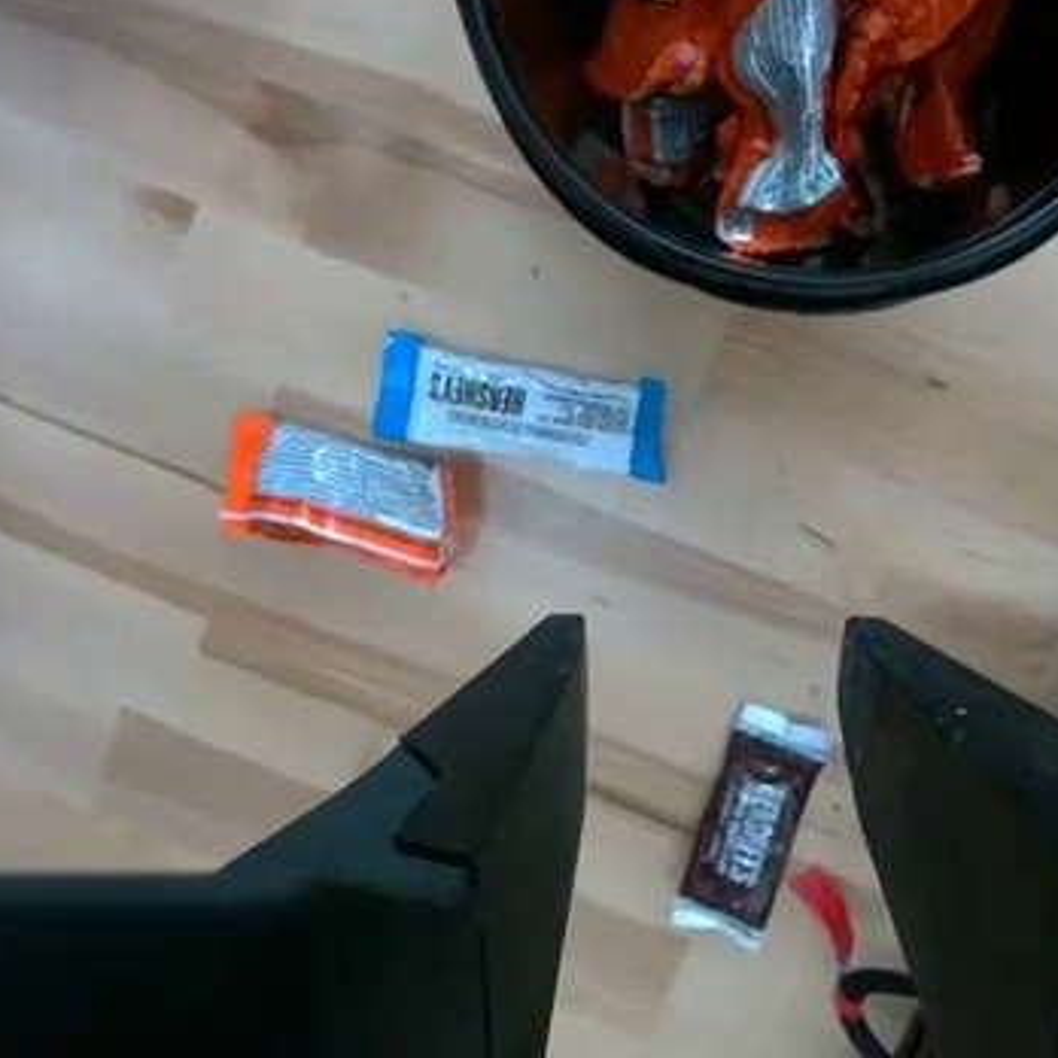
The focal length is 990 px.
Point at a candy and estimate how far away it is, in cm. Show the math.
Location: (463, 402)
Endpoints: (381, 382), (662, 433)
Size in the image = √((662 - 381)² + (433 - 382)²) = 286 px
Physical size ≈ 8.9 cm
Distance from the camera = focal length · physical size / size in the image = 990 · 8.9 / 286 = 30.8 cm
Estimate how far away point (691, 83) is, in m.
0.252
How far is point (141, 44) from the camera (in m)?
0.309
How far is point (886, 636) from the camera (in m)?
0.099
